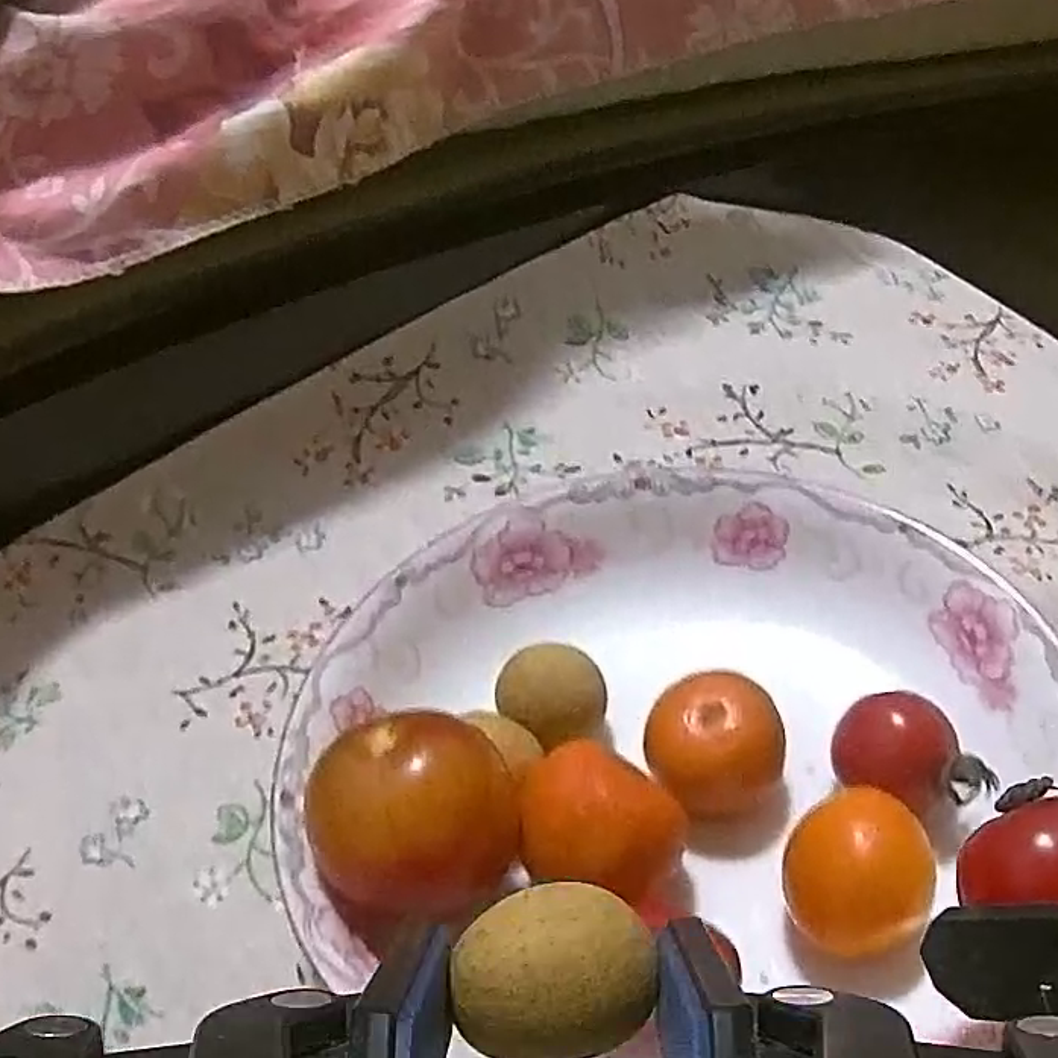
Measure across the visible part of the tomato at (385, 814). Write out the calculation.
Physical size ≈ 4.2 cm
Edge pixels: (304, 814), (516, 814)
Size in the image = 516 − 304 = 212 px
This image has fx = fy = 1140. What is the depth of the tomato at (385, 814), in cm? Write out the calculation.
Distance = focal length × physical size / size in the image = 1140 × 4.2 / 212 = 22.6 cm
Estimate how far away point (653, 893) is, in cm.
22.8
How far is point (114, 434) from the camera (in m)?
0.33
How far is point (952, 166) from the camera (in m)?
0.47
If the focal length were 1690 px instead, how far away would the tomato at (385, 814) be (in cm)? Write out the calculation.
Distance = focal length × physical size / size in the image = 1690 × 4.2 / 212 = 33.5 cm
